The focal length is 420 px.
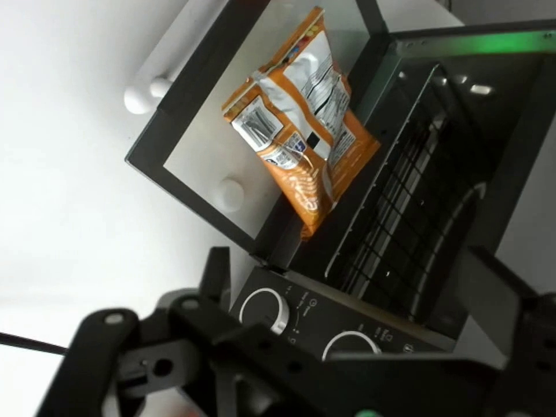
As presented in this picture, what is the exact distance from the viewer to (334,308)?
13.15 inches

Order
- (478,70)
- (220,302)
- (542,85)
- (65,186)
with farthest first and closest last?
(478,70) > (542,85) > (65,186) > (220,302)

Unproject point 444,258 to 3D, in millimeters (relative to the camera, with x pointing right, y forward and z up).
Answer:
(215, 557, -64)

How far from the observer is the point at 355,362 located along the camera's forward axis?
95 mm

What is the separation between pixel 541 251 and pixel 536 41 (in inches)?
7.03

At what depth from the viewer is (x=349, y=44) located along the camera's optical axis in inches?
16.46

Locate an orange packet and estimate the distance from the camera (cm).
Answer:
(292,128), 32.6 cm

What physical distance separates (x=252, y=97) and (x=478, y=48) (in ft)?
0.77

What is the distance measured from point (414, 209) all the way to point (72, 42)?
0.40 m

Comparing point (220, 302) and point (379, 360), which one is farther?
point (220, 302)

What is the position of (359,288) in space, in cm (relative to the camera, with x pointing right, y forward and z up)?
(9.1, 47.4, -8.9)

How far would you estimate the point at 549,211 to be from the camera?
13.71 inches

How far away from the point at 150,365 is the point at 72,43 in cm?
26.1

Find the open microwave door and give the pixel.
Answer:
(200, 156)

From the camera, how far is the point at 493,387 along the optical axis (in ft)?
0.25

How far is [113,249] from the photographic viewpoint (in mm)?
331

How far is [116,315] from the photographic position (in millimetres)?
105

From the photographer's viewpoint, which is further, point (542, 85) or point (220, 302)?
point (542, 85)

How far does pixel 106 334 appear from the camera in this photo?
99mm
